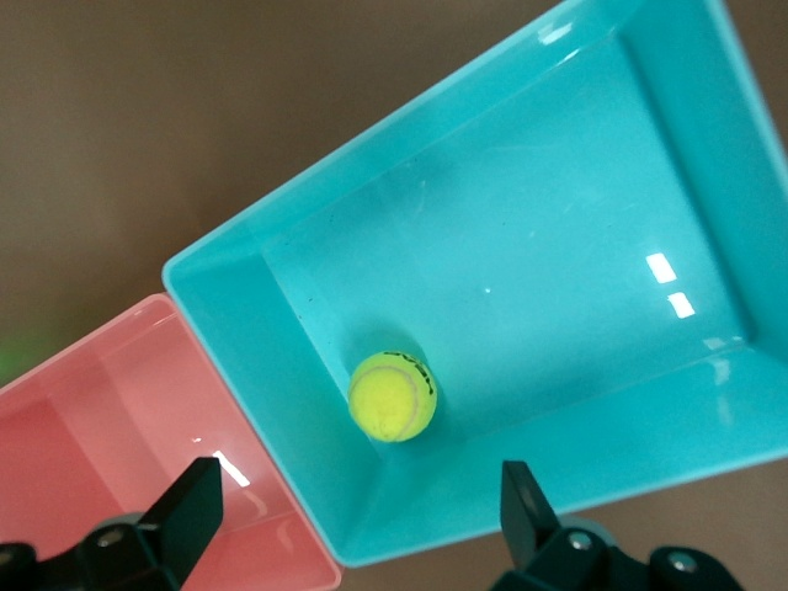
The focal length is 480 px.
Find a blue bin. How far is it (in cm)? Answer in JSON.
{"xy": [559, 228], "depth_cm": 32.4}
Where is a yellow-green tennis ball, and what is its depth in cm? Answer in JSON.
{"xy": [392, 397], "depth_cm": 33.0}
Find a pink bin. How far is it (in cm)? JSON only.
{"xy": [105, 424], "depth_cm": 48.8}
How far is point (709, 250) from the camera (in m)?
0.304
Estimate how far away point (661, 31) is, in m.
0.238
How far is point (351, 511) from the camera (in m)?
0.363
